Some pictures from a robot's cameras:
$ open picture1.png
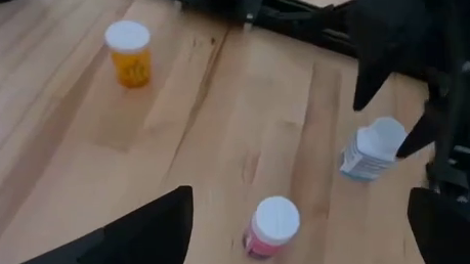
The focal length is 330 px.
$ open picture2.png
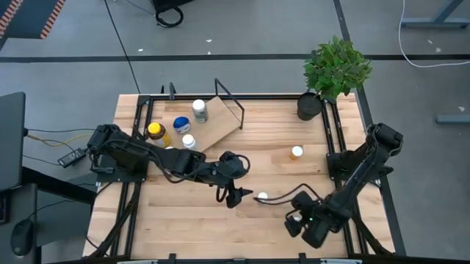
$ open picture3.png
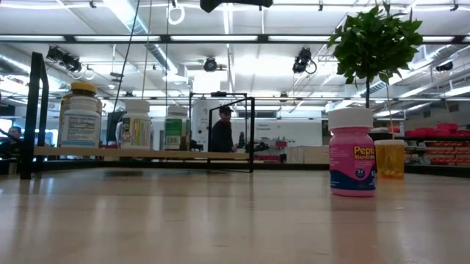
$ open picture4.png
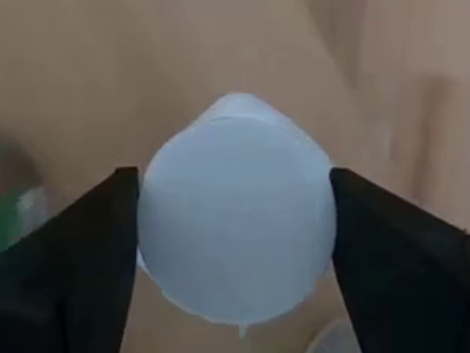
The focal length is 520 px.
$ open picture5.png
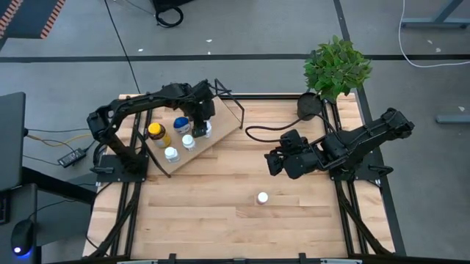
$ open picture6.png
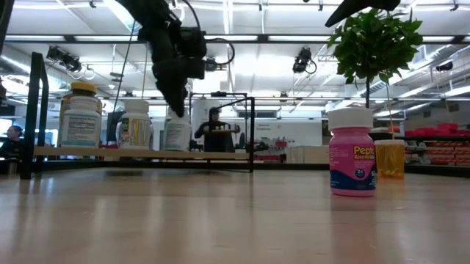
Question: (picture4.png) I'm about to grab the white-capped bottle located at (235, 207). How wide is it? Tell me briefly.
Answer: Somewhere near 41 mm.

